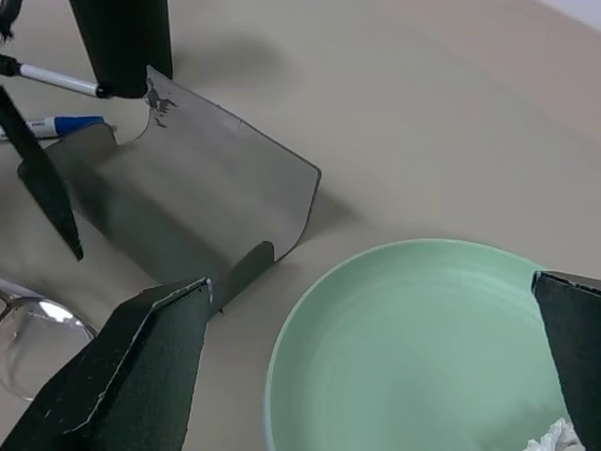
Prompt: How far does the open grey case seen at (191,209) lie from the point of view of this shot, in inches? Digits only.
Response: 11.8

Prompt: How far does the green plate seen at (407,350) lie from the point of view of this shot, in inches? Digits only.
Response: 9.7

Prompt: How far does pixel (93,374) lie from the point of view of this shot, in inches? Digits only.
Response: 2.6

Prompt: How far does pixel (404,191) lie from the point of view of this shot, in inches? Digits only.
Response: 12.7

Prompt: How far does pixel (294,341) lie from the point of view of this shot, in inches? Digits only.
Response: 9.4

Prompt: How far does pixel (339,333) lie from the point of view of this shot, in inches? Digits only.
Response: 9.8

